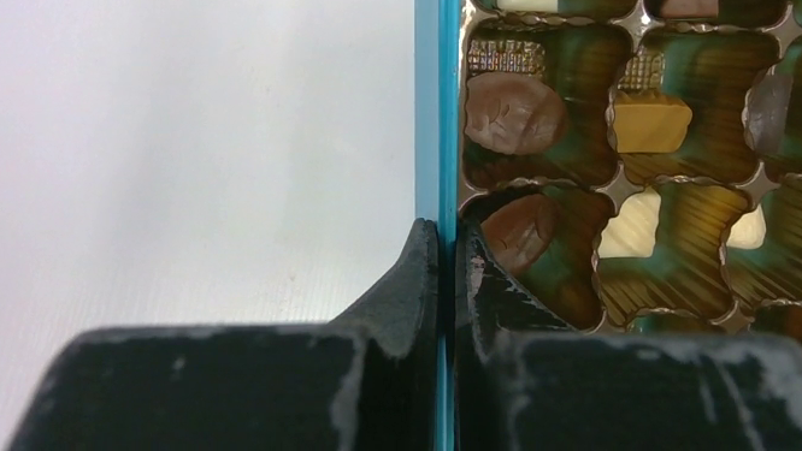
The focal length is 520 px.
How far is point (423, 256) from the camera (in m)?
0.11
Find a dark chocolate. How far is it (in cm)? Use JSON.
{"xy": [518, 119], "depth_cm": 16.5}
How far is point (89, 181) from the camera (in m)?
0.31
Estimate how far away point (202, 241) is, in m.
0.30
